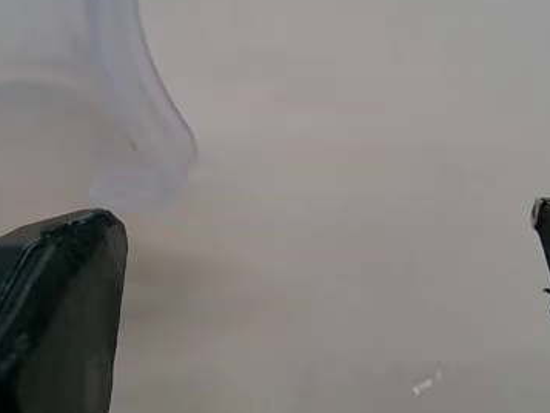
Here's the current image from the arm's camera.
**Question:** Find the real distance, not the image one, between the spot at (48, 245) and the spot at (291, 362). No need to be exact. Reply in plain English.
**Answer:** The straight-line distance between the spot at (48, 245) and the spot at (291, 362) is 8 centimetres.

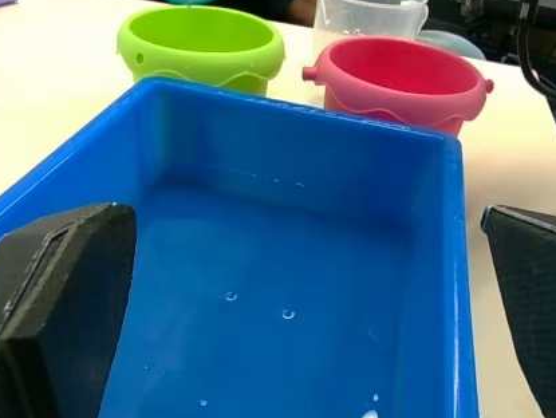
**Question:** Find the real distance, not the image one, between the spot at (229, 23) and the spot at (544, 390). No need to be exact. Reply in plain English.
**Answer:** The straight-line distance between the spot at (229, 23) and the spot at (544, 390) is 39 centimetres.

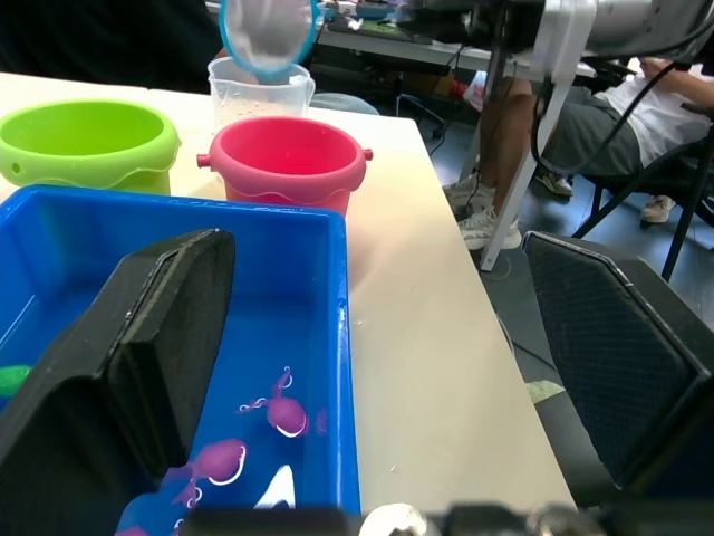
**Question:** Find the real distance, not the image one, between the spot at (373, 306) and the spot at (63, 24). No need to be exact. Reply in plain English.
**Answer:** The straight-line distance between the spot at (373, 306) and the spot at (63, 24) is 91 centimetres.

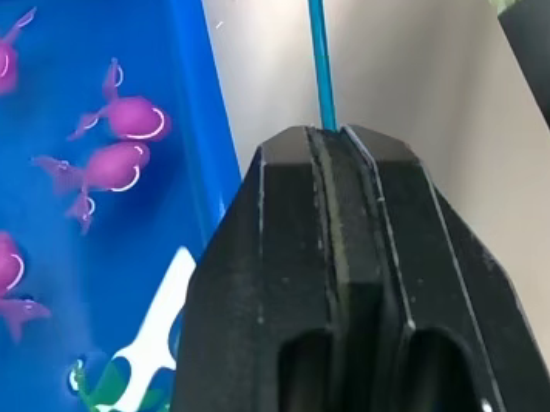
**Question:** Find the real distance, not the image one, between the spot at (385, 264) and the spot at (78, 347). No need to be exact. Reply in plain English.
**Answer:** The straight-line distance between the spot at (385, 264) and the spot at (78, 347) is 16 centimetres.

